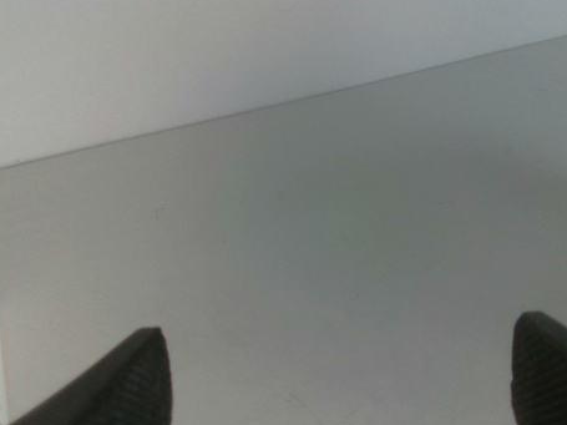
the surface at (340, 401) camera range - 391 mm
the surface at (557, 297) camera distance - 440 mm
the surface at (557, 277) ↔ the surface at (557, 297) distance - 21 mm
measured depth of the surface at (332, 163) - 571 mm
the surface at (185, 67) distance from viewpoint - 580 mm
